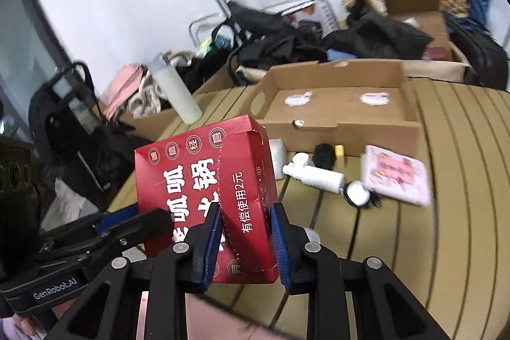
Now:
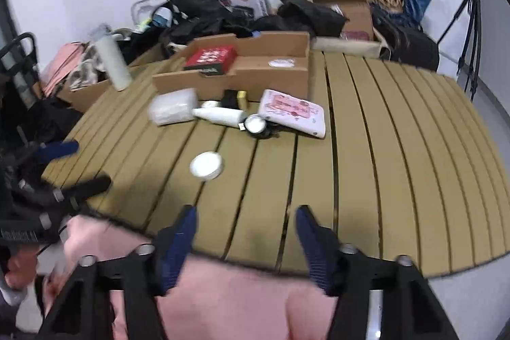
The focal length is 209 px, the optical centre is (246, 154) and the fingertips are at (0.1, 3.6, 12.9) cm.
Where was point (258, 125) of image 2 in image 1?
[361, 196]
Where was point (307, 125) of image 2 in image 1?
[412, 195]
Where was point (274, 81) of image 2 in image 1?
[377, 136]
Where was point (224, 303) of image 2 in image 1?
out of view
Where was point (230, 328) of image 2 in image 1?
out of view
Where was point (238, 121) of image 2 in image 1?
[339, 187]
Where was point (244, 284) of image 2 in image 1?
out of view
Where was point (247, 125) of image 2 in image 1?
[349, 194]
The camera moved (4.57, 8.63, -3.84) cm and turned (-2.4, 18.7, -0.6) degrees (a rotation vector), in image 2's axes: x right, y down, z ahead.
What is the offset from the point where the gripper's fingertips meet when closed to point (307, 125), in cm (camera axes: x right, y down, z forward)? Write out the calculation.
In image 1: (412, 195)
Lens distortion: too large to triangulate
Depth by eye ≈ 29.4 cm
Right of the camera ≈ 8.9 cm
Down from the camera ≈ -4.2 cm
From the fingertips = (right, down, depth) - fingertips = (8.9, -4.2, 29.4) - (0.1, 3.6, 12.9) = (8.8, -7.8, 16.5) cm
Is that point where the fingertips would close? no
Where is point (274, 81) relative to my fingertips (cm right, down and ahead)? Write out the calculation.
In image 1: (377, 136)
Lens distortion: large, but it mostly cancels out here
With the camera's turn undone = (377, 136) rotated by (2.4, -18.7, 0.6) degrees = (296, 131)
Shift in y = 131 - 81 = 50 px
Pixels from centre = 131 - 154 = -23 px
Depth = (focal length · move down - pixels from centre · move ahead) / shift = (209 · 8.63 - (-23) · (-3.84)) / 50 = (1803.67 - 88.32) / 50 = 1715.35 / 50 = 34.3 cm
Right of the camera ≈ 4.8 cm
Down from the camera ≈ -12.5 cm
From the fingertips = (right, down, depth) - fingertips = (4.8, -12.5, 34.3) - (0.1, 3.6, 12.9) = (4.7, -16.1, 21.4) cm
Is that point where the fingertips would close? no
